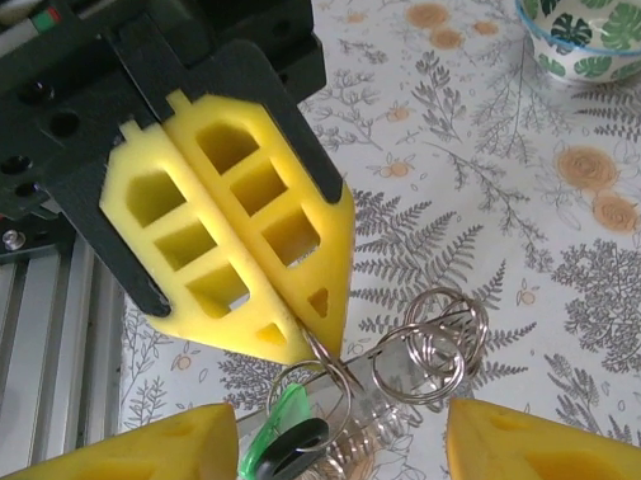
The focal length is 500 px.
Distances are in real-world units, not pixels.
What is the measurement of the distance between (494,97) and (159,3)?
33.7 cm

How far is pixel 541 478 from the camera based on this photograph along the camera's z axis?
0.063 metres

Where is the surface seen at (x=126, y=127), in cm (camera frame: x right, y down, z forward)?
(-4.1, -2.4, 10.5)

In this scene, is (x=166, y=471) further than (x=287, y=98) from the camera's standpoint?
No

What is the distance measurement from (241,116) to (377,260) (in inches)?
8.54

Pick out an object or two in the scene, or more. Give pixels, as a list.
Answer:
- black key (297,448)
- green key (277,422)

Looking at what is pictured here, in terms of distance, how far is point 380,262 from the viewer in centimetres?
31.2

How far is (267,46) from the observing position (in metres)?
0.141

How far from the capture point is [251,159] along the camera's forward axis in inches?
4.19

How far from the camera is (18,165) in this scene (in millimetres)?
117

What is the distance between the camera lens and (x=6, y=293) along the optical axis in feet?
1.071

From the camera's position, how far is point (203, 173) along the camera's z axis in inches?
4.12

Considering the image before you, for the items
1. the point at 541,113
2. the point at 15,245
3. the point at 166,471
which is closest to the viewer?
the point at 166,471

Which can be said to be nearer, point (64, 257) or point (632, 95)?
point (64, 257)

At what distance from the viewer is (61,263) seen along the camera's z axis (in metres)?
0.338

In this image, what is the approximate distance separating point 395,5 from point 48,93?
0.433m

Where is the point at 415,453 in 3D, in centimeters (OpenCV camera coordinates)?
(4.8, 10.7, 24.7)

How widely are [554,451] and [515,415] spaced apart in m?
0.010
